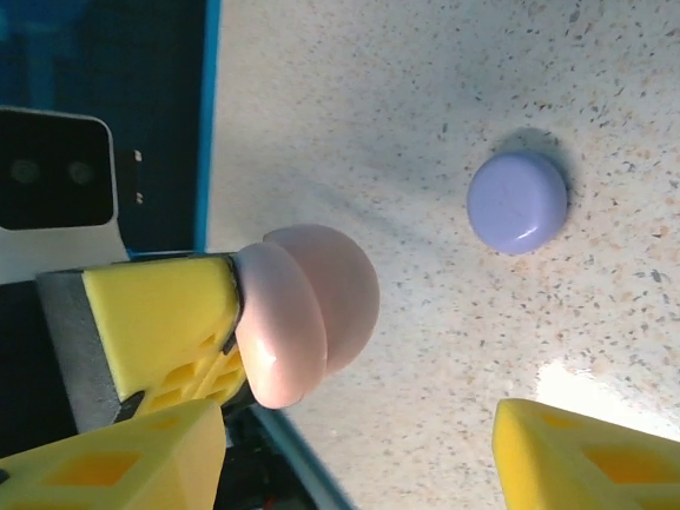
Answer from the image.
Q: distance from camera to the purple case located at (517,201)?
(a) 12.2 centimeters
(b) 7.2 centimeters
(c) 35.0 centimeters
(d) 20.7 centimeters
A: d
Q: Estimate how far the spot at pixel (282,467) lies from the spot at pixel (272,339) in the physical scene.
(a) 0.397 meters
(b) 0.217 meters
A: a
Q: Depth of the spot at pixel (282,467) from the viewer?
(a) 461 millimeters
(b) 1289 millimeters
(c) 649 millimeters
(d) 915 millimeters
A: a
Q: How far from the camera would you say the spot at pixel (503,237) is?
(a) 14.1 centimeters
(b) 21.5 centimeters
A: b
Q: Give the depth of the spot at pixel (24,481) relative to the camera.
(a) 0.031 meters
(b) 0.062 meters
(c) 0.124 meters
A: b
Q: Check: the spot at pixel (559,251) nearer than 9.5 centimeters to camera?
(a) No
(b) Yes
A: a
